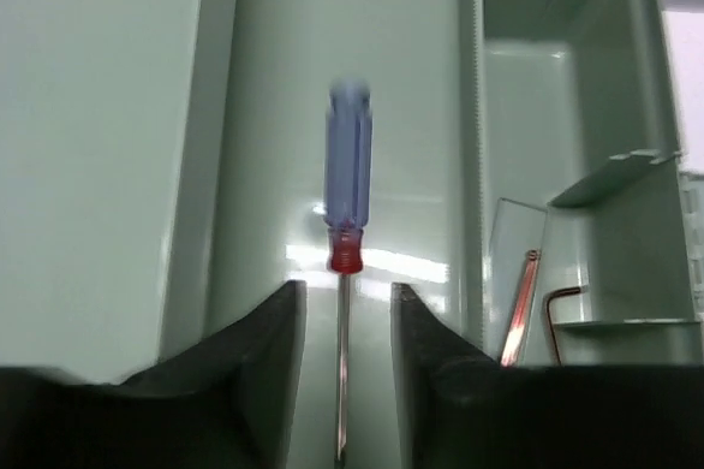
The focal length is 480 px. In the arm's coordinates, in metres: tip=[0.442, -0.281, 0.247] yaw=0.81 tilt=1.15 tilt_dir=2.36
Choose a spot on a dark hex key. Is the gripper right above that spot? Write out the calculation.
Dark hex key: at (550, 309)
Going straight down, the gripper lands at: (350, 316)
Offset right in the picture ~ 0.159 m
Offset up in the picture ~ 0.017 m
Picture right, in the arm's axes = (cos(yaw), sin(yaw)) = (cos(0.81), sin(0.81)) = (0.689, 0.724)
Picture up, in the arm's axes = (-sin(yaw), cos(yaw)) = (-0.724, 0.689)
Move = offset right * picture right + offset up * picture up = 0.159 * (0.689, 0.724) + 0.017 * (-0.724, 0.689) = (0.097, 0.127) m
Goal = tip + move = (0.442, -0.281) + (0.097, 0.127) = (0.539, -0.154) m
Length of the move = sqrt(0.097**2 + 0.127**2) = 0.160 m
Lined up (within 0.02 m)? 0.160 >= 0.02, so no
